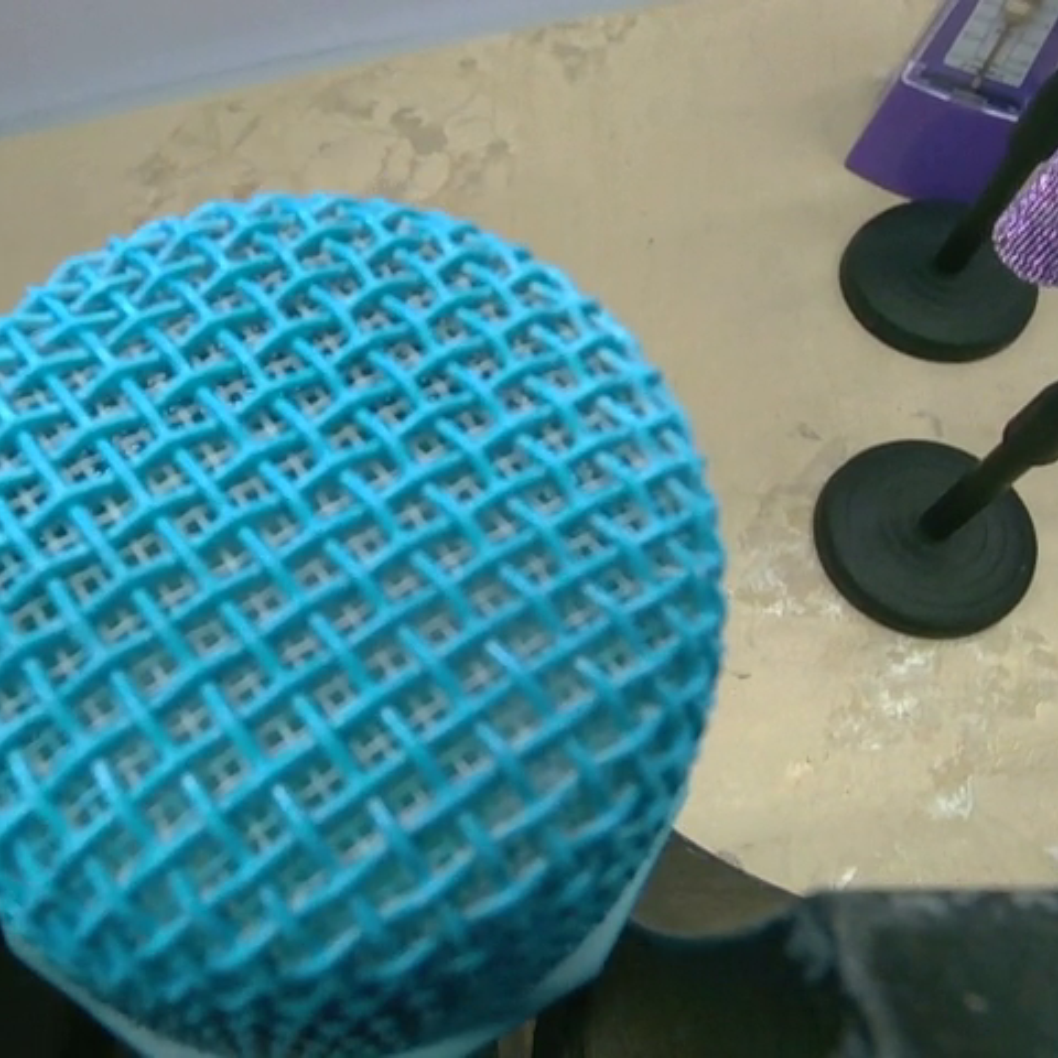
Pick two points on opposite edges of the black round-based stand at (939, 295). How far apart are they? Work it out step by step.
Actual size ≈ 10.7 cm
Endpoints: (871, 219), (991, 354)
Apparent size = √((991 − 871)² + (354 − 219)²) = 181 px
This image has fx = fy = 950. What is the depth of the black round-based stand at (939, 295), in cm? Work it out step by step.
Depth = focal length × actual size / apparent size = 950 × 10.7 / 181 = 56.2 cm
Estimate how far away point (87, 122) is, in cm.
65.3
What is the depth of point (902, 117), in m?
0.558
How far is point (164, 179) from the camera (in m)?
0.628
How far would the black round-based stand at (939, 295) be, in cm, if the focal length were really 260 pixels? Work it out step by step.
Depth = focal length × actual size / apparent size = 260 × 10.7 / 181 = 15.4 cm
